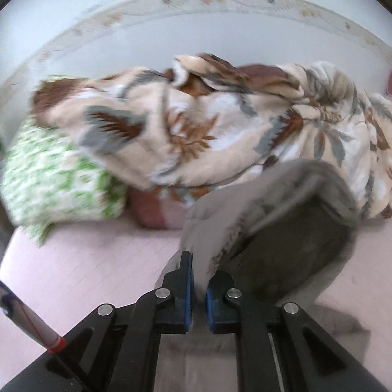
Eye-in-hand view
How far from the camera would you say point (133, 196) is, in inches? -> approx. 16.2 in
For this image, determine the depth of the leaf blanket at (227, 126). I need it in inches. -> approx. 13.7 in
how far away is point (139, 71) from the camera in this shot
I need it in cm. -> approx. 37.3 cm
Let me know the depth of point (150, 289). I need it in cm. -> approx. 32.5 cm
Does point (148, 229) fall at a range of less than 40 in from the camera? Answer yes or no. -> yes
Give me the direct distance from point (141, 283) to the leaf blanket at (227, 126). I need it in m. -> approx. 0.361 m
